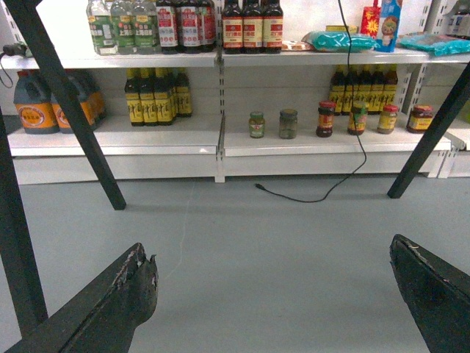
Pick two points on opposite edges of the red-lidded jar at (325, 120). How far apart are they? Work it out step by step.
Real size ~ 14.3 cm
Edge pixels: (323, 137), (328, 101)
Apparent size = sqrt((328 - 323)**2 + (137 - 101)**2) = 36 px
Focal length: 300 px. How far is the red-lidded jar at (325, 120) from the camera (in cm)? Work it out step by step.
Distance from the camera = focal length * real size / apparent size = 300 * 14.3 / 36 = 119.2 cm
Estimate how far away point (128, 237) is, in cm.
93.5
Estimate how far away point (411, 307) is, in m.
0.091
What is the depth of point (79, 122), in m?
0.790
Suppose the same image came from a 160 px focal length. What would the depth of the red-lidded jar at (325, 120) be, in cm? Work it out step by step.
Distance from the camera = focal length * real size / apparent size = 160 * 14.3 / 36 = 63.6 cm
